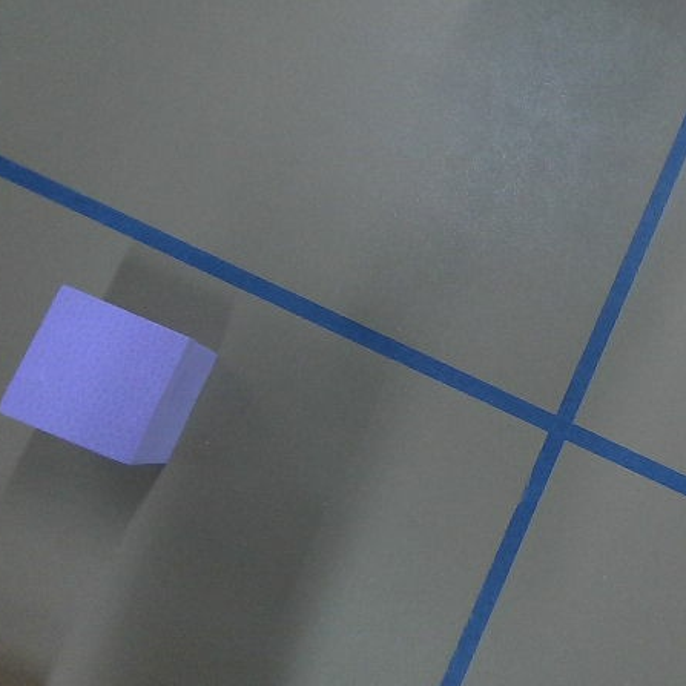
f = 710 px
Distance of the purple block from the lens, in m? approx. 0.306 m
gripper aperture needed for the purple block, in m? approx. 0.077 m
